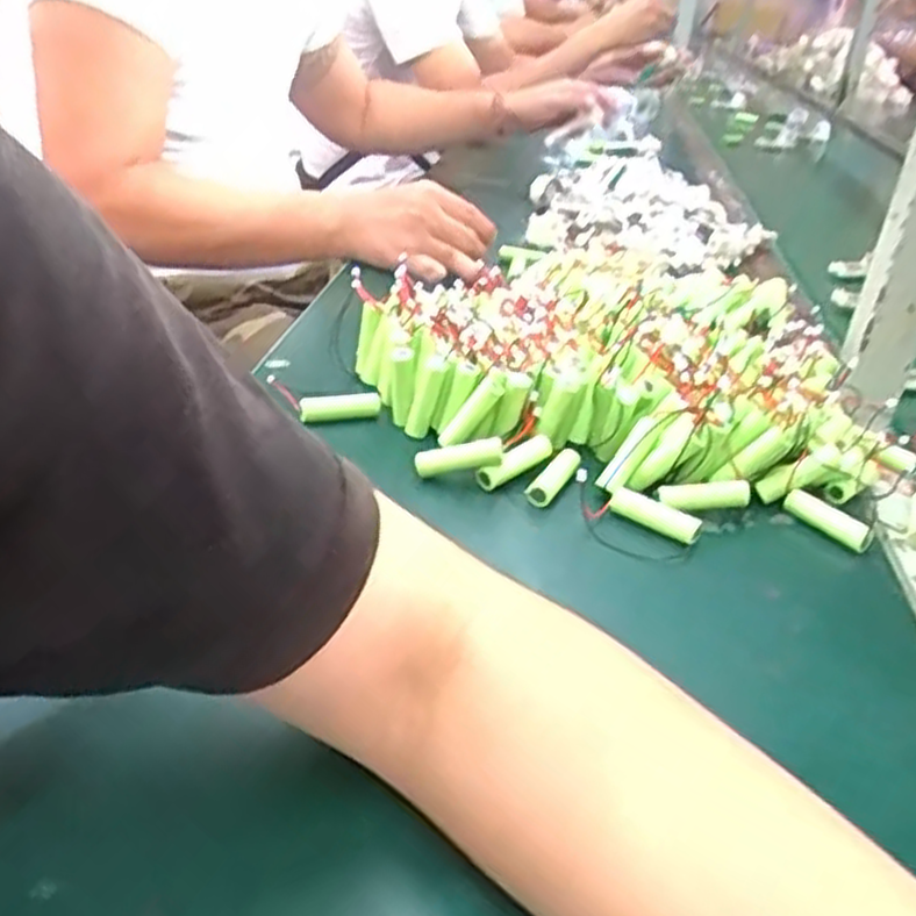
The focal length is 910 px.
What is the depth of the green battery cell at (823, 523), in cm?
51.3
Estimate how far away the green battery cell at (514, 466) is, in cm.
52.4
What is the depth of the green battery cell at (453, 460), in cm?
51.7
